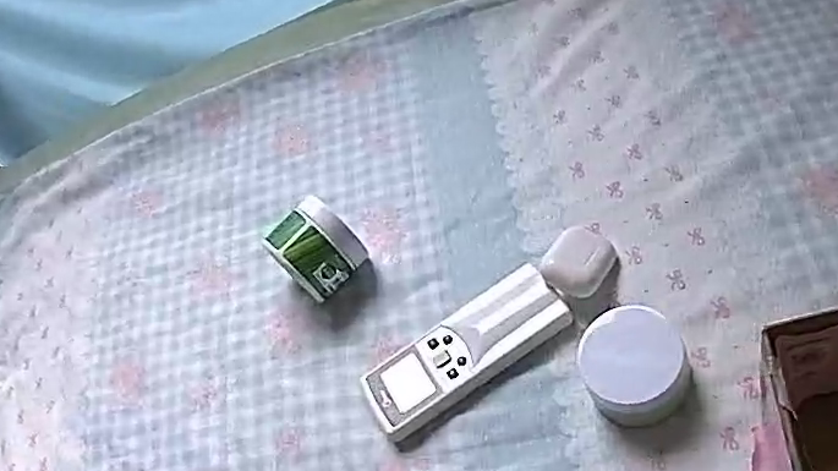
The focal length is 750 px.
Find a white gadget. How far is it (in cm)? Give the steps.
Position in the image: (515, 315)
Endpoints: (374, 415), (552, 290)
Span in pixels = √((552 − 374)² + (415 − 290)²) = 218 px
Physical span ≈ 15.4 cm
Depth = focal length × physical span ÷ span in pixels = 750 × 15.4 ÷ 218 = 53.0 cm
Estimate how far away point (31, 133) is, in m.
1.094
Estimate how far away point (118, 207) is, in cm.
73.0
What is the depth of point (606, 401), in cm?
46.4
